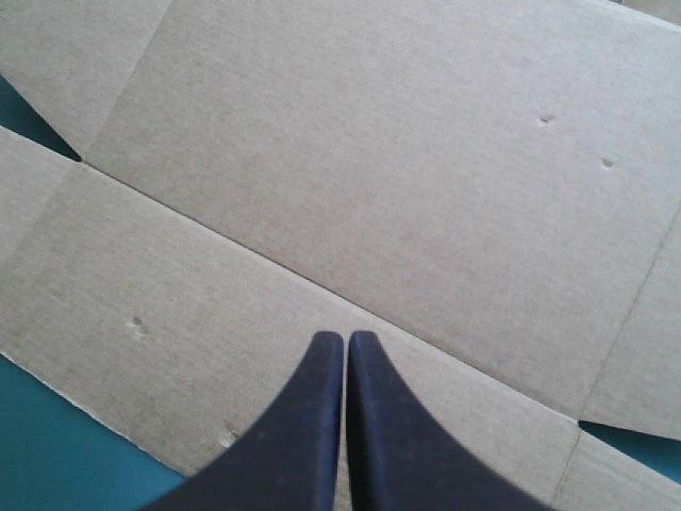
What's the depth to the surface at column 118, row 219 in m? That's 0.289 metres.
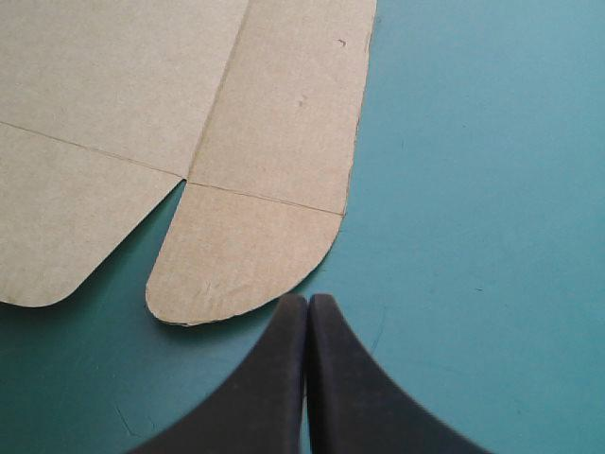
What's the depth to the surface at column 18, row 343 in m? That's 0.225 metres.
